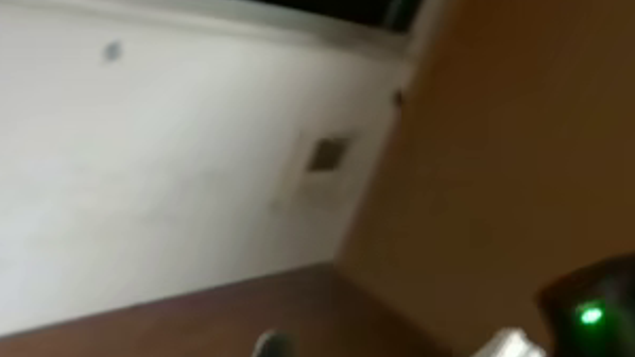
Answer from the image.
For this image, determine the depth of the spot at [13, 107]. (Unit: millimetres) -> 610 millimetres
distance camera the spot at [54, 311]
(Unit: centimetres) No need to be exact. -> 77 centimetres
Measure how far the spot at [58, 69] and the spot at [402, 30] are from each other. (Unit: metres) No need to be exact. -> 0.63 metres
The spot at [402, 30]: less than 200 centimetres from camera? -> yes
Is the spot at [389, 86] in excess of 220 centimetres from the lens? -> no
